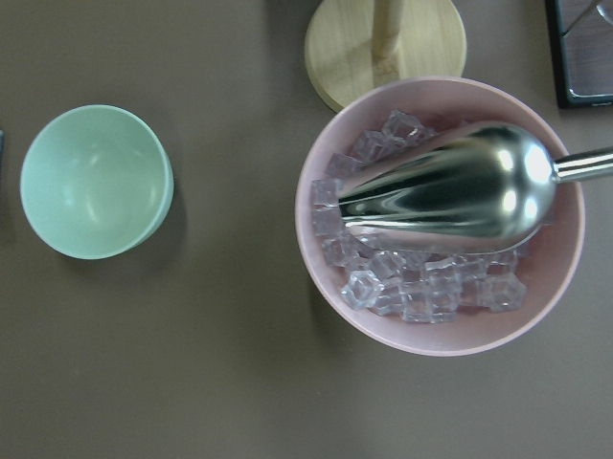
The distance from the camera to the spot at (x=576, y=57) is 40.8 cm.
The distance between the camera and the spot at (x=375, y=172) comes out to 33.1 cm.
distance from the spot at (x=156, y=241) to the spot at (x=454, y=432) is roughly 32.8 cm
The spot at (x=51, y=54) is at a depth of 46.0 cm.
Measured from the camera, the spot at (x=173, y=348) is 42.1 cm away.
